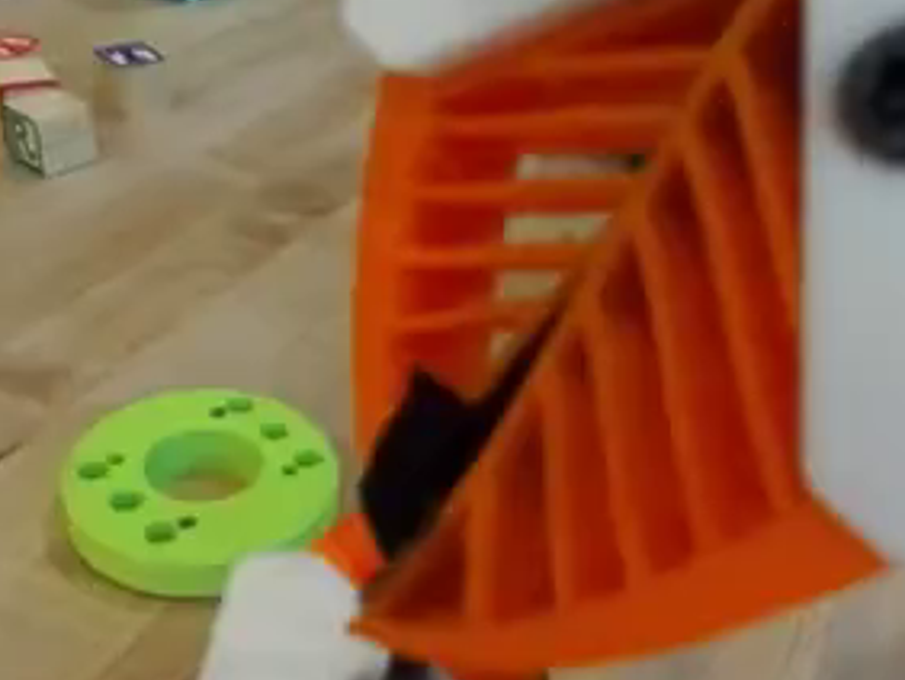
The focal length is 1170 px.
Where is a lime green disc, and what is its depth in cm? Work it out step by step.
Position in the image: (203, 473)
Edge pixels: (79, 547), (317, 428)
Span in pixels = √((317 - 79)² + (547 - 428)²) = 266 px
Physical span ≈ 8.8 cm
Depth = focal length × physical span / span in pixels = 1170 × 8.8 / 266 = 38.7 cm
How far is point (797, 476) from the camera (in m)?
0.11
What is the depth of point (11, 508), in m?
0.39
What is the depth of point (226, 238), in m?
0.55
